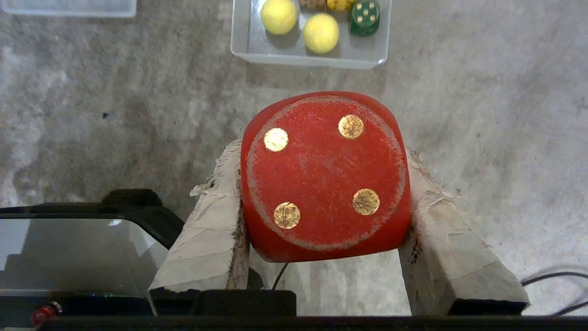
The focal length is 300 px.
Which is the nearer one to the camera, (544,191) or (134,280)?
(134,280)

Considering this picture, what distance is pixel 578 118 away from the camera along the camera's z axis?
0.563 meters

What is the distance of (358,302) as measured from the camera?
628mm

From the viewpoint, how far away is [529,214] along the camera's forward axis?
0.580 metres

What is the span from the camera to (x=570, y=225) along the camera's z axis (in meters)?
0.581

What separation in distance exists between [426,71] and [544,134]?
0.263m

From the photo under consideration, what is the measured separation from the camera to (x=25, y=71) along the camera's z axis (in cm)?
60.5

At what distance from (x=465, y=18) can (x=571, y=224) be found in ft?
1.509

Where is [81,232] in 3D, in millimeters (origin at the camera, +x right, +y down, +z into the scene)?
(-253, 78, 350)

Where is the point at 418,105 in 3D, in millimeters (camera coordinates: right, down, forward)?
(242, -121, 567)

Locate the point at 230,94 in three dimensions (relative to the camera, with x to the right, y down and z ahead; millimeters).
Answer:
(-125, -146, 584)

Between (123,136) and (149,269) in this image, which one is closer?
(149,269)

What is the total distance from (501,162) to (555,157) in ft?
0.354

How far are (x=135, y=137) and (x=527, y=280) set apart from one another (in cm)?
85.5

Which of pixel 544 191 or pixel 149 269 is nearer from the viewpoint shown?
pixel 149 269

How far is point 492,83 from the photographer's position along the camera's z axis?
1.832ft

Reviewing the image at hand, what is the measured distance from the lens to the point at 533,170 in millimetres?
572

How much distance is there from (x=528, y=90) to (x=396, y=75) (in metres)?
0.258

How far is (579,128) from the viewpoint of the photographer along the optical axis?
0.564 metres

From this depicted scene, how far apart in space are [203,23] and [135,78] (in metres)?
0.177

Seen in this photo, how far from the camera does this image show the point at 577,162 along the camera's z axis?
570mm
